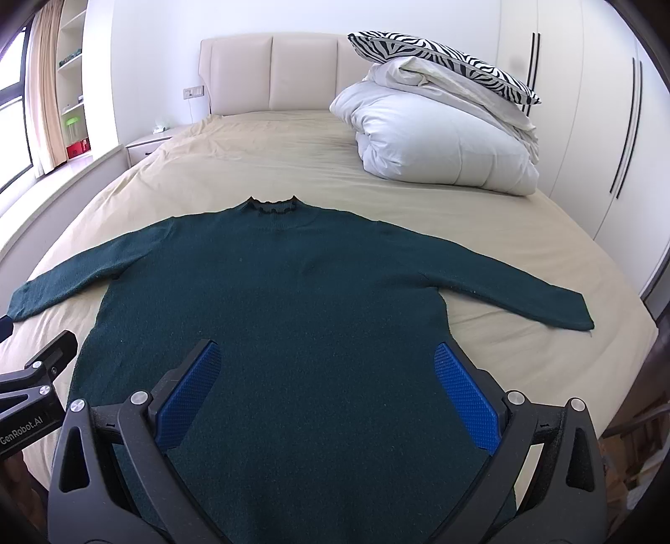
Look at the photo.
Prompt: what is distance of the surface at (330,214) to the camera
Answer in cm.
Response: 53.6 centimetres

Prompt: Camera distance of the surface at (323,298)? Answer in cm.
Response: 35.3 centimetres

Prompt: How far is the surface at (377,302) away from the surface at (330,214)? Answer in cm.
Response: 25.3 centimetres

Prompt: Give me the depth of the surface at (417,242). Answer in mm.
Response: 473 millimetres

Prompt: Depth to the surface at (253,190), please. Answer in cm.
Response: 64.1 centimetres

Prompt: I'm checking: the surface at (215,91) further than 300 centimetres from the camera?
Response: no

